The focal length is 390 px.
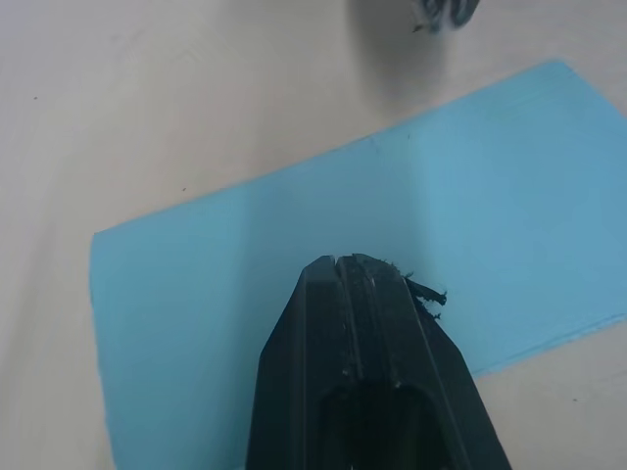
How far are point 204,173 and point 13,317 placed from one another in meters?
0.07

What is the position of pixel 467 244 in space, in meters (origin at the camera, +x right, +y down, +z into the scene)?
(0.039, 0.003, 0.098)

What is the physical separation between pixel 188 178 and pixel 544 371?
116 millimetres

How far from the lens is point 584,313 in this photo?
0.09 meters

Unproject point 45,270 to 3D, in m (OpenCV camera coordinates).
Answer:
(-0.088, 0.012, 0.125)

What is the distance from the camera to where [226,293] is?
0.333 feet

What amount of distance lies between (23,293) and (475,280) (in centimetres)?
13.8

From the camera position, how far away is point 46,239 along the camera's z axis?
13.1cm

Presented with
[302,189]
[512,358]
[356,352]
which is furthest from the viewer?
[302,189]

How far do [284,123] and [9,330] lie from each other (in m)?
0.11

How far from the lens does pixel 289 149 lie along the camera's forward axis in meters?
0.13

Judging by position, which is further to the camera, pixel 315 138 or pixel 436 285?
pixel 315 138

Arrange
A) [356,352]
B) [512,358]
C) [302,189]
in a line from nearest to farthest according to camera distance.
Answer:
[356,352]
[512,358]
[302,189]

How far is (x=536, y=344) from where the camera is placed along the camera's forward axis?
0.09 m

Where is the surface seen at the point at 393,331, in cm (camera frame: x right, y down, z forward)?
(1.3, 1.6, 6.2)

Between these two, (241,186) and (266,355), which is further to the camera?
(241,186)

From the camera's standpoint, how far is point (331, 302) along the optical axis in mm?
67

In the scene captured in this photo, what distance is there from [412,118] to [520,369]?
77mm

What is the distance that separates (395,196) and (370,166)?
13mm

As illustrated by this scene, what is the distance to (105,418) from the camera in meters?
0.10

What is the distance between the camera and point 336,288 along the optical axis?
7.0cm

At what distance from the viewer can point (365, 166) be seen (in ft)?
0.38

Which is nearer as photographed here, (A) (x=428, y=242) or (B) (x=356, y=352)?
(B) (x=356, y=352)
